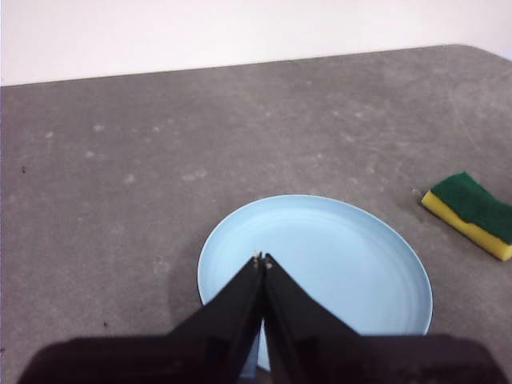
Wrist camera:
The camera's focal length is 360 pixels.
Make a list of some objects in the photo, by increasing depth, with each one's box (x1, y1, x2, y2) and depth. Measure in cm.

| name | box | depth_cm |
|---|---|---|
| light blue plate | [198, 195, 432, 334] | 36.1 |
| green and yellow sponge | [422, 172, 512, 261] | 41.1 |

